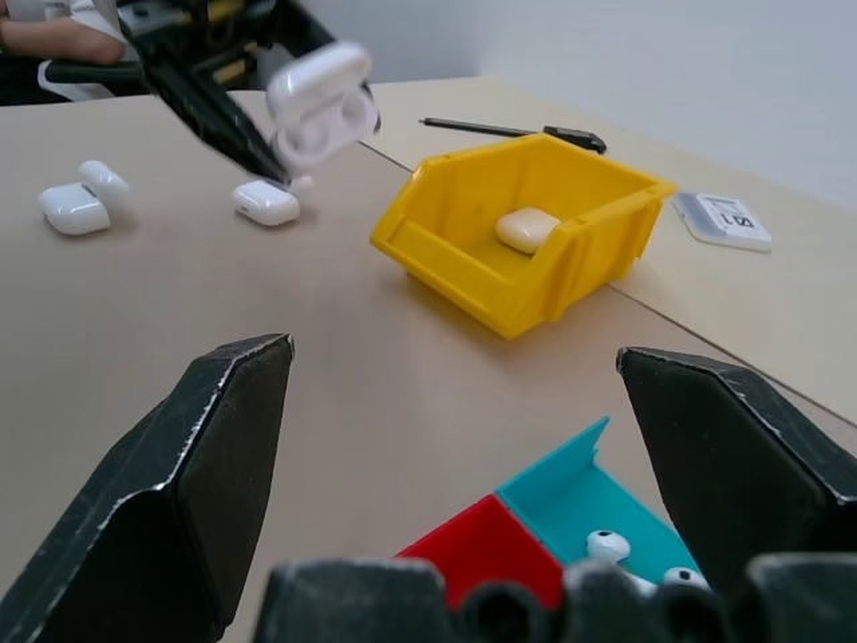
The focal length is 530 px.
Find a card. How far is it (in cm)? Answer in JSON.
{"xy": [723, 219], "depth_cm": 50.0}
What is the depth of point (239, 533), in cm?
7.0
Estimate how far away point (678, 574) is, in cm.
20.3
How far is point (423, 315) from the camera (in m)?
0.334
